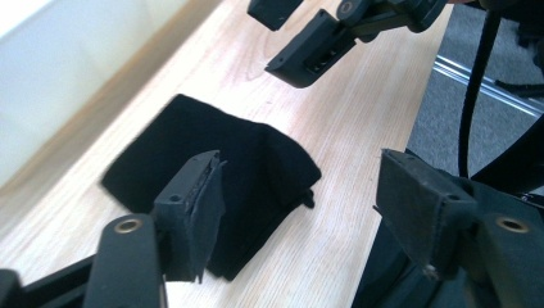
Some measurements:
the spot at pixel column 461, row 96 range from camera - 41.3 inches.
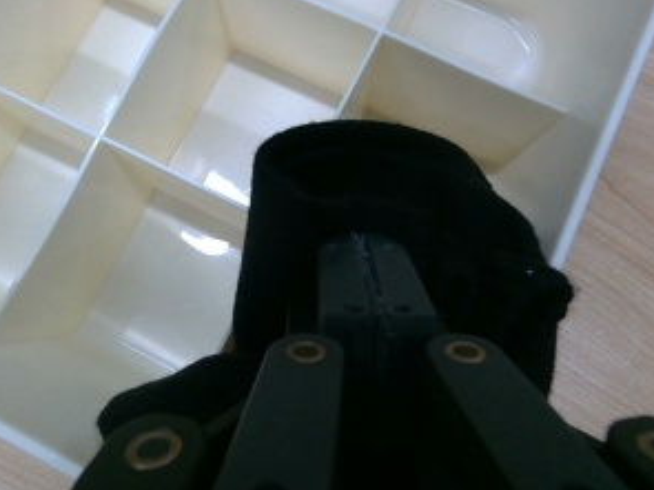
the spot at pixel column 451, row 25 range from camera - 7.5 inches.
